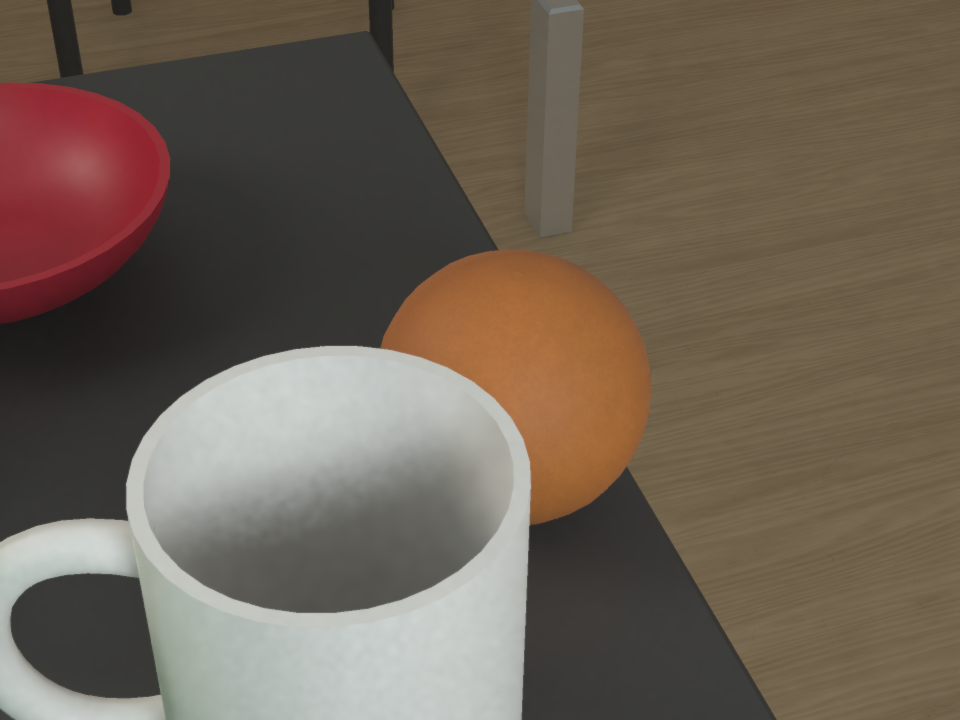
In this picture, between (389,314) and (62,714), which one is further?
(389,314)

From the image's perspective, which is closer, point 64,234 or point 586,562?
point 586,562

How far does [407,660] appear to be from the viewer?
27.1cm

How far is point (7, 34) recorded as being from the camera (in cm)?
228.2

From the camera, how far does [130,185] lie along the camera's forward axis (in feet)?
1.60

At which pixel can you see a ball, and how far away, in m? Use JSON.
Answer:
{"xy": [539, 363], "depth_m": 0.357}

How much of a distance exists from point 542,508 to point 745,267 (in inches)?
60.41

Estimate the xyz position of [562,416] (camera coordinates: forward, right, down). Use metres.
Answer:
(0.359, 0.018, 0.013)

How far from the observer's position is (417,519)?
33.8cm

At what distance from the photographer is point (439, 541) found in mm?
339

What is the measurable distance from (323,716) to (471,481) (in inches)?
2.44

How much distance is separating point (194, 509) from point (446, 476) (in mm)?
50

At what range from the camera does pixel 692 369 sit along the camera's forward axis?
5.676 feet

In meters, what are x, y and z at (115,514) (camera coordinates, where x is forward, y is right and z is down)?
(0.402, -0.091, 0.039)

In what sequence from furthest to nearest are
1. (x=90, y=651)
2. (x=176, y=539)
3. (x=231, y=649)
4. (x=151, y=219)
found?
1. (x=151, y=219)
2. (x=90, y=651)
3. (x=176, y=539)
4. (x=231, y=649)

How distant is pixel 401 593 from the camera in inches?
13.98

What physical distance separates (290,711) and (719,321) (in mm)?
1551

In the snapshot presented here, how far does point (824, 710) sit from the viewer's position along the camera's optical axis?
1383 millimetres
